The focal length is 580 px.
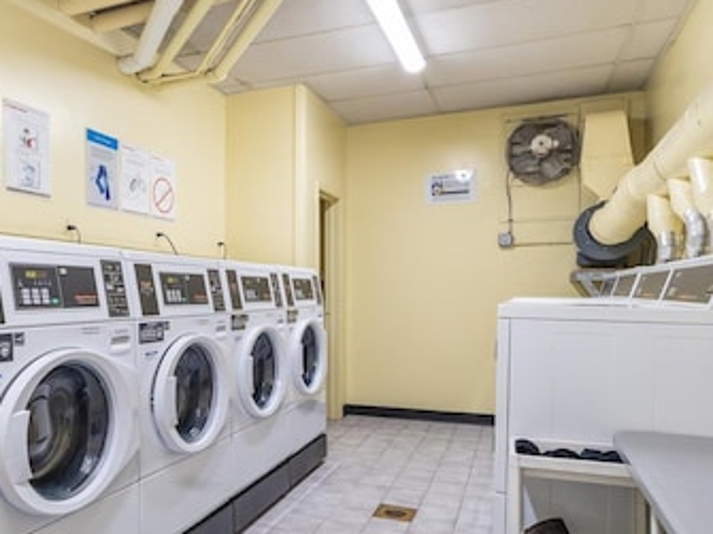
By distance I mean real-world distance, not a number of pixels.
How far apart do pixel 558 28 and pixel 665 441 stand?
288 centimetres

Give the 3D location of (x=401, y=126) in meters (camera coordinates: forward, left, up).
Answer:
(5.73, -0.36, 1.29)

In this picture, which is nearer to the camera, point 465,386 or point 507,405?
point 507,405

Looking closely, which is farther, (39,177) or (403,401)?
(403,401)

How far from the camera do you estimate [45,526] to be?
1.58 m

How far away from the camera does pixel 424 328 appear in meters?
5.59

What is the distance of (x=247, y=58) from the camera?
4.05 m

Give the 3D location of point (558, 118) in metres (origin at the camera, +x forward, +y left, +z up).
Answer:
(5.35, -1.62, 1.22)

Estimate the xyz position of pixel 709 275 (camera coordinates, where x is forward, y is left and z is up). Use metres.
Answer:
(2.23, -1.17, -0.04)

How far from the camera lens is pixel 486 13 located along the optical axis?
144 inches

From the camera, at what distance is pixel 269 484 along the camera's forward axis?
3120 mm

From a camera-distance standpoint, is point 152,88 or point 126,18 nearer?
point 126,18

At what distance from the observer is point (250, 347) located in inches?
113

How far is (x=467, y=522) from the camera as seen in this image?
3.14 meters

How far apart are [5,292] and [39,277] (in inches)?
5.7

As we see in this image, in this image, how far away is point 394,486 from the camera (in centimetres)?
367

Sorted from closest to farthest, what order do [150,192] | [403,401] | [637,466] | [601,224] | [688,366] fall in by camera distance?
[637,466] → [688,366] → [150,192] → [601,224] → [403,401]

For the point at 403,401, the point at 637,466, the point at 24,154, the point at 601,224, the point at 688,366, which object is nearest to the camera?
the point at 637,466

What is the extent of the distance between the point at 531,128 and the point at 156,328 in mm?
4124

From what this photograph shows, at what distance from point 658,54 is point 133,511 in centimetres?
445

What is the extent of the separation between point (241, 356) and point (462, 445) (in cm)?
253

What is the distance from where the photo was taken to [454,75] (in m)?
4.63

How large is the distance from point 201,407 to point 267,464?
72 centimetres
